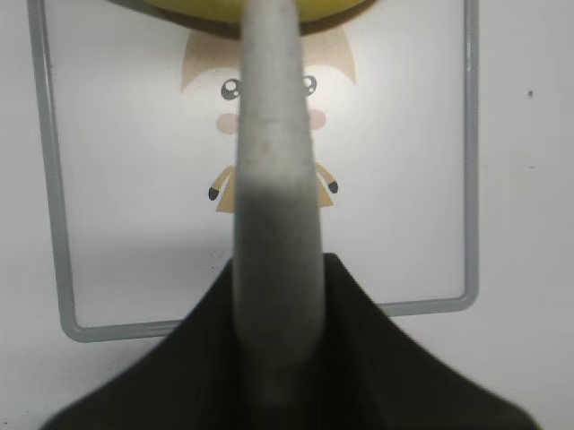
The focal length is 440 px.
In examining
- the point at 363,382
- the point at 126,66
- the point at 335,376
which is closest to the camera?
the point at 363,382

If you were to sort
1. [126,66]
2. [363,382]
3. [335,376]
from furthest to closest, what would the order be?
[126,66]
[335,376]
[363,382]

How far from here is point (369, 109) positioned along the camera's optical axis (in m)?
0.227

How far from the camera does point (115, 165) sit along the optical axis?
226 millimetres

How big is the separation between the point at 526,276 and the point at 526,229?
2.6 centimetres

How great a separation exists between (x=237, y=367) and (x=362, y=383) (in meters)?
0.032

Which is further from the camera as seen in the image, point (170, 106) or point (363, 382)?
point (170, 106)

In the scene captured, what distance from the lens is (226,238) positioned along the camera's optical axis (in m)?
0.232

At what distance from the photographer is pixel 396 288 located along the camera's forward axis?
0.780 ft

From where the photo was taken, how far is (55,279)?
0.771ft

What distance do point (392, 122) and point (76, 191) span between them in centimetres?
16.6

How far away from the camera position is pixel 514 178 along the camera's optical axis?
0.239 metres

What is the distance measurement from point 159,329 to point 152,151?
0.094m

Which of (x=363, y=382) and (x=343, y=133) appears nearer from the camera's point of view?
(x=363, y=382)

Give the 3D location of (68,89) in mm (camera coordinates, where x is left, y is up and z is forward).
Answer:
(110, 55, 221)

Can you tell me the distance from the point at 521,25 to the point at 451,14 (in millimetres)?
39

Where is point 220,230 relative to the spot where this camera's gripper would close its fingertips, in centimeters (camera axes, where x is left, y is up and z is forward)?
(3.5, 0.9, 11.0)

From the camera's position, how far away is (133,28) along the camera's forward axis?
8.62 inches

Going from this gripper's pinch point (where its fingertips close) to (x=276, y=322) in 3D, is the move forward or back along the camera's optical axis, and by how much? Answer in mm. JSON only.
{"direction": "back", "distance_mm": 45}

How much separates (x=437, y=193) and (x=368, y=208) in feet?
0.122

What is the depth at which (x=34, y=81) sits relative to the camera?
22.5 cm

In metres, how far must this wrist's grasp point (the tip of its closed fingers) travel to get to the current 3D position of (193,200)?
0.121

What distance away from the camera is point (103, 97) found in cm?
22.2

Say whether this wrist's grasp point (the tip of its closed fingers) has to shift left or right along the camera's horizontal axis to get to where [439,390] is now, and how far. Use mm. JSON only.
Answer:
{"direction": "right", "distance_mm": 23}

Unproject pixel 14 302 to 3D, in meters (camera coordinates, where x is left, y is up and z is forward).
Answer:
(0.145, -0.055, 0.235)

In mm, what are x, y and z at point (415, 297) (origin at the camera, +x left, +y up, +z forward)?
(-69, -54, 239)
